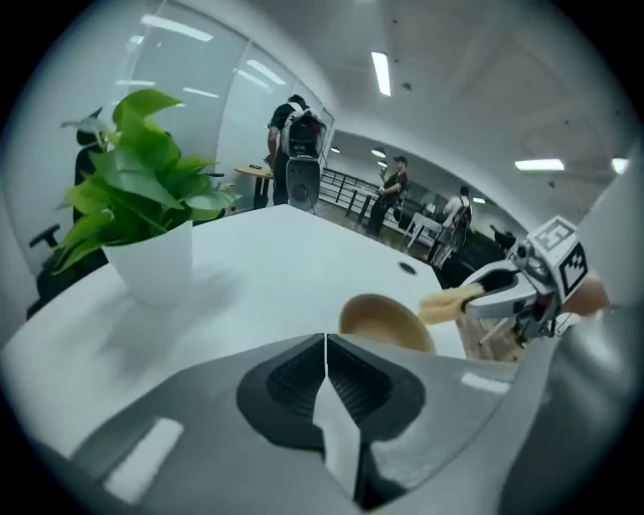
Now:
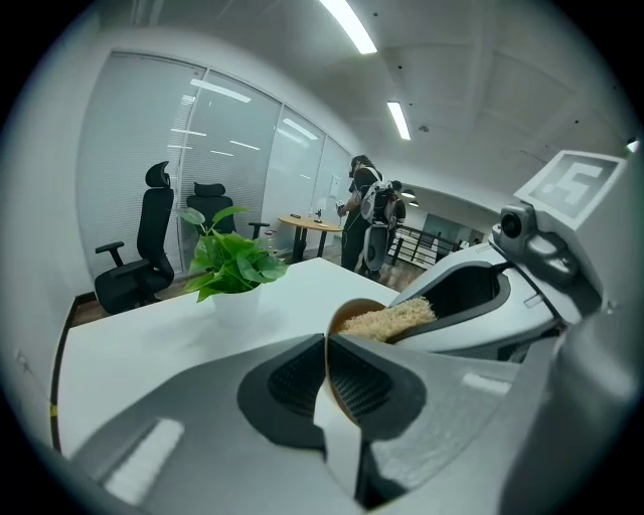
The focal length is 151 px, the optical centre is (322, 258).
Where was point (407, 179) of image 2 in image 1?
[380, 137]
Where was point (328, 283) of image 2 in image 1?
[300, 233]
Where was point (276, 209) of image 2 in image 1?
[233, 160]
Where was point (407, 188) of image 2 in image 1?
[377, 146]
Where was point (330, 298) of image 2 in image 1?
[305, 251]
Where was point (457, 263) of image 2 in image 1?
moved
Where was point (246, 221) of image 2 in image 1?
hidden
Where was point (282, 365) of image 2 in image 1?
on the gripper
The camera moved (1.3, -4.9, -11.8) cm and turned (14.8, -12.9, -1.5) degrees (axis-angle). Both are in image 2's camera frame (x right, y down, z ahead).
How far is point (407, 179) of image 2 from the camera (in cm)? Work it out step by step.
Match in image 1: (380, 137)
Lens distortion: too large to triangulate
Estimated depth ~ 324.0 cm
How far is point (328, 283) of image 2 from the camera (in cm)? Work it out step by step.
Match in image 1: (300, 233)
Lens distortion: small
With the camera's turn undone = (300, 233) rotated by (-14.8, 12.9, 1.5) degrees = (335, 272)
Disparity in y = 272 - 283 = -11 px
Pixels from centre = 272 - 258 = 14 px
Depth = (focal length * move down - pixels from centre * move ahead) / disparity = (151 * (-4.9) - 14 * (-11.8)) / (-11) = (-739.9 - (-165.2)) / (-11) = -574.7 / (-11) = 52.2 cm
